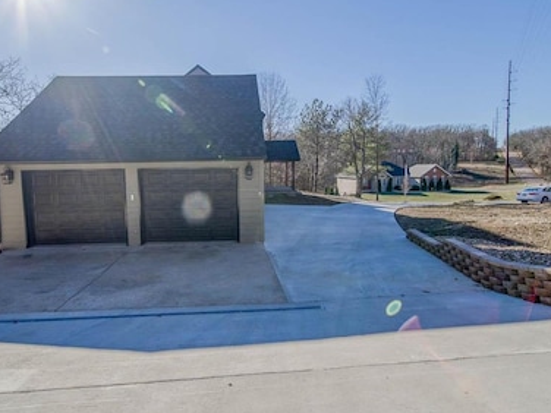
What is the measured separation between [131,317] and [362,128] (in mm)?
30084

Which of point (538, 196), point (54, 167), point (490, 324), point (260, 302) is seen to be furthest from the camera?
point (538, 196)

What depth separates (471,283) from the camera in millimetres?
6912

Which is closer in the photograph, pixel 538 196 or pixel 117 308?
pixel 117 308

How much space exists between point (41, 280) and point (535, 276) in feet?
28.1

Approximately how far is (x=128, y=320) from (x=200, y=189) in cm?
516

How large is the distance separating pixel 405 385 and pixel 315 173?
1276 inches

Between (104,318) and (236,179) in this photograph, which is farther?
(236,179)

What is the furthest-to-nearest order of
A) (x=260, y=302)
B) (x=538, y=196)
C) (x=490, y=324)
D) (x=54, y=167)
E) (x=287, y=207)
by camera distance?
1. (x=538, y=196)
2. (x=287, y=207)
3. (x=54, y=167)
4. (x=260, y=302)
5. (x=490, y=324)

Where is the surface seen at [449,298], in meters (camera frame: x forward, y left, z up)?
(6.12, -2.70, -1.41)

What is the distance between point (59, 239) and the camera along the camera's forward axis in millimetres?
9716

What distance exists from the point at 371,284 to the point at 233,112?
716 cm

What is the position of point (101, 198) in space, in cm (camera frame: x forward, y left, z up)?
(968, 472, 24)

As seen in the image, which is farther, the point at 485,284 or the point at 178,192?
the point at 178,192

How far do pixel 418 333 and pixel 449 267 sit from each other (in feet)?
12.3

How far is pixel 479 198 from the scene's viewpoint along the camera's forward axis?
32.8 meters

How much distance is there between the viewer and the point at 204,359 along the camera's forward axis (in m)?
4.05

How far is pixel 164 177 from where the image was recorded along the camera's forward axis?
9833 mm

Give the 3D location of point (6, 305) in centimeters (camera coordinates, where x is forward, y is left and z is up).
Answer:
(584, 437, -159)

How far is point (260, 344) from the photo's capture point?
443cm

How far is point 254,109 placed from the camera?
38.4ft

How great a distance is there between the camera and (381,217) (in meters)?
16.3

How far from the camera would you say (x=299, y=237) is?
36.8 ft
